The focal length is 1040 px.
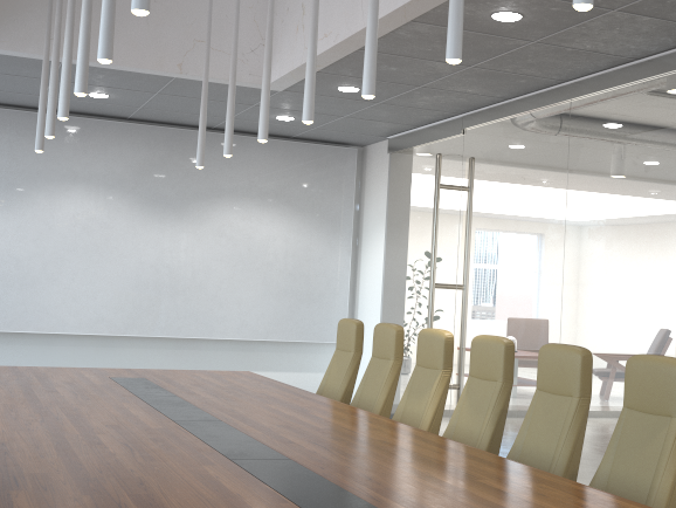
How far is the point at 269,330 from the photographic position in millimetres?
12744

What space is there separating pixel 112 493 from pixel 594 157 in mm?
5744

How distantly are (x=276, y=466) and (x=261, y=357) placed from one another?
28.5 ft

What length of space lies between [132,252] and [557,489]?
8858 millimetres

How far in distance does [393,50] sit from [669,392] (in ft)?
14.0

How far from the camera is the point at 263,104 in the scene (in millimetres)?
7232

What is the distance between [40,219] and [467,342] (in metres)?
5.05

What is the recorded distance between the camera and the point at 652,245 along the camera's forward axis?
296 inches

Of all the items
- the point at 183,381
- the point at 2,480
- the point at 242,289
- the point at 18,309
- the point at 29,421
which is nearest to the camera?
the point at 2,480

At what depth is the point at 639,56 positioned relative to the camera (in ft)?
25.1

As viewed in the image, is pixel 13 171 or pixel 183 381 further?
pixel 13 171

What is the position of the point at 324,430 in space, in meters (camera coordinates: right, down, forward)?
(-0.07, 0.91, 5.43)

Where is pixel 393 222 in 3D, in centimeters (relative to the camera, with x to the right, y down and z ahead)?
(66, -37, 1219)

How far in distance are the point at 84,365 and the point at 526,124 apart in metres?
5.97

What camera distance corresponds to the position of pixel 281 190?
12.8 meters

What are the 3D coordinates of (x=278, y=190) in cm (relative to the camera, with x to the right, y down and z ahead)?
(-72, -79, 1281)

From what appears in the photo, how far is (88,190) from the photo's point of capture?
12.0m

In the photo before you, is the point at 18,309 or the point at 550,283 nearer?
the point at 550,283

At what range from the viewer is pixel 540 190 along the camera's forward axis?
9073 mm

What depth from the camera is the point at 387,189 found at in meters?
12.4

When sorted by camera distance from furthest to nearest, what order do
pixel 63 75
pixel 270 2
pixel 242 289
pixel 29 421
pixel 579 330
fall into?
pixel 242 289, pixel 579 330, pixel 270 2, pixel 63 75, pixel 29 421

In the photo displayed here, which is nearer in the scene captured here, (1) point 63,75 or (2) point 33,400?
(2) point 33,400

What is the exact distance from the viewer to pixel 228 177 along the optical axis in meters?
12.6
